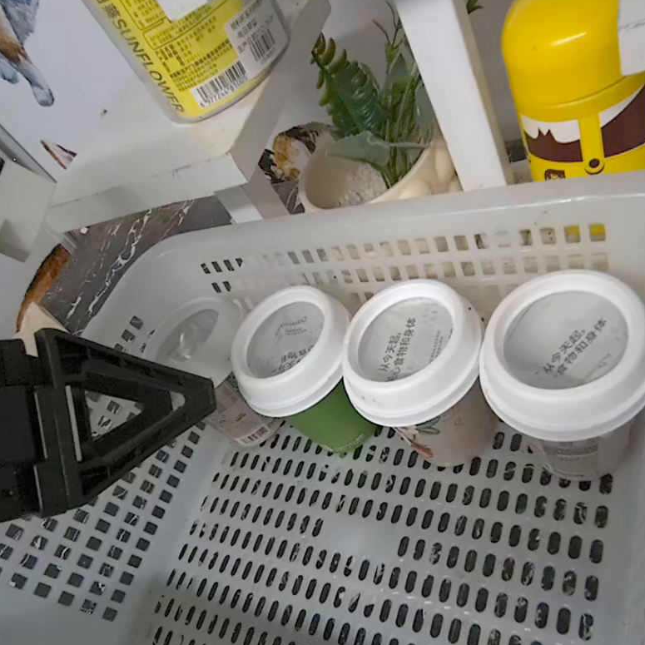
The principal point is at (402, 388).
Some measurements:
<question>Tell me the coordinates of the yogurt cup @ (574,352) in the camera's frame of reference, where the axes are x right, y down, z forward, in inches.</question>
<answer>(3.1, -0.7, 9.3)</answer>
<question>Find the yellow bottle in the camera frame (x right, y down, z forward) and report its coordinates in inches.</question>
<answer>(3.9, -5.0, 10.6)</answer>
<question>Provide the 3D position vector of the potted plant in the camera's frame, axes x right, y down, z forward, in inches.</question>
<answer>(0.0, -5.0, 12.9)</answer>
